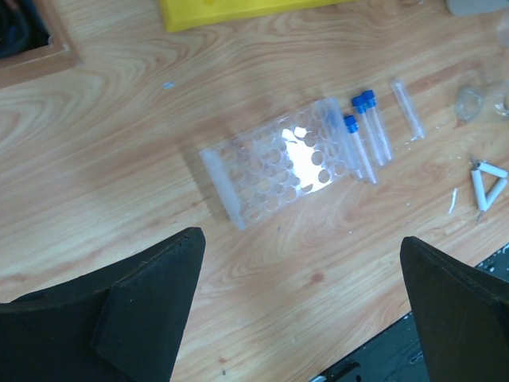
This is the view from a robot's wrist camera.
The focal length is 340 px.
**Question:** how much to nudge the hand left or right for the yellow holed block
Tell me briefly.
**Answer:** Roughly 99 mm left.

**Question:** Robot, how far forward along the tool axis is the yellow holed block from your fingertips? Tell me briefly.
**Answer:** Around 208 mm forward.

